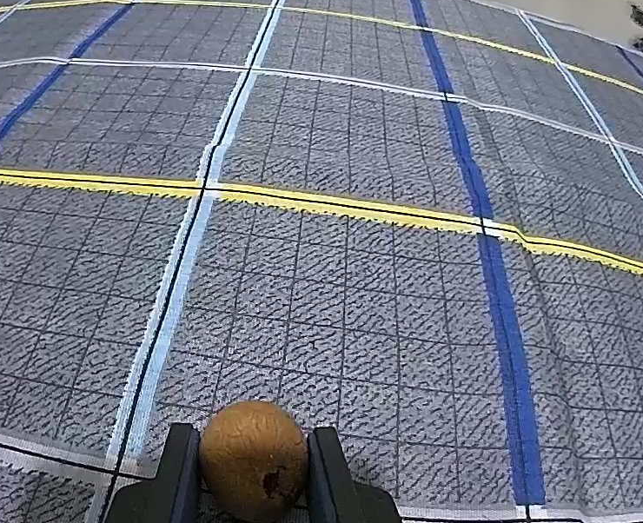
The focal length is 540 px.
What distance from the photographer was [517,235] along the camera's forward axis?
7.71 inches

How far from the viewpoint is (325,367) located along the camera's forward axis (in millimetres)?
145

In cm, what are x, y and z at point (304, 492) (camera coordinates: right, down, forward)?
(-0.3, 5.4, 11.8)

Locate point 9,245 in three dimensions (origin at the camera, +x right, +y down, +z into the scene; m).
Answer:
(-0.107, -0.007, 0.162)

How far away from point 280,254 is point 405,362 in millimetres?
54

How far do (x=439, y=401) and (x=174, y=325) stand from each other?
7.8 centimetres

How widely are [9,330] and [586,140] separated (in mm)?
287

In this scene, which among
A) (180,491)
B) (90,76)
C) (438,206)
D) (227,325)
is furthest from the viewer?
(90,76)

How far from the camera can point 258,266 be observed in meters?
0.168

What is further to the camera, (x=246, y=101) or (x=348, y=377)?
(x=246, y=101)

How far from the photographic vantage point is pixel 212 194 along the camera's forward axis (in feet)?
0.627

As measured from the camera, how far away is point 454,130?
245 mm

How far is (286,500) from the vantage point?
105mm

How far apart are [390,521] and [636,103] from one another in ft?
1.204

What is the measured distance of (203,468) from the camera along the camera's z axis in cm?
10.3

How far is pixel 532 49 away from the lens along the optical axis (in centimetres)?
35.8

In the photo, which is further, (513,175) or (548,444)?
(513,175)
